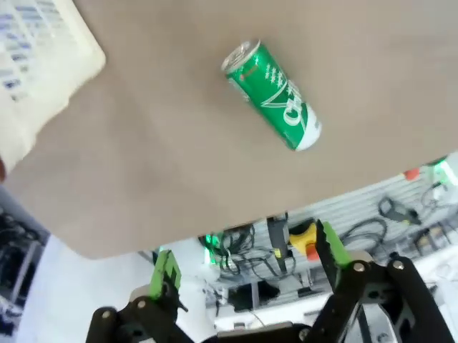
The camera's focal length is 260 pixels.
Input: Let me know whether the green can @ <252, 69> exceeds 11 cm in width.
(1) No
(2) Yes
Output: (1)
